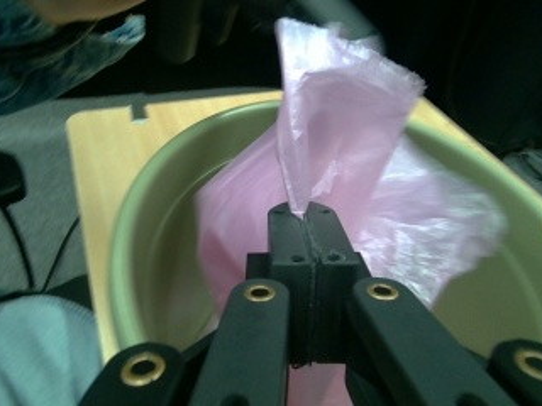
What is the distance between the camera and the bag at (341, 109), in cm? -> 12.7 cm
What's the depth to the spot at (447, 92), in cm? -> 157.4 cm
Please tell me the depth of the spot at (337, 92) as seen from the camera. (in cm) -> 12.1 cm
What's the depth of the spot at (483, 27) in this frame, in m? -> 1.396 m
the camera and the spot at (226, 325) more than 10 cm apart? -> No
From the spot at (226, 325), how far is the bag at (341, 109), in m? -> 0.091 m
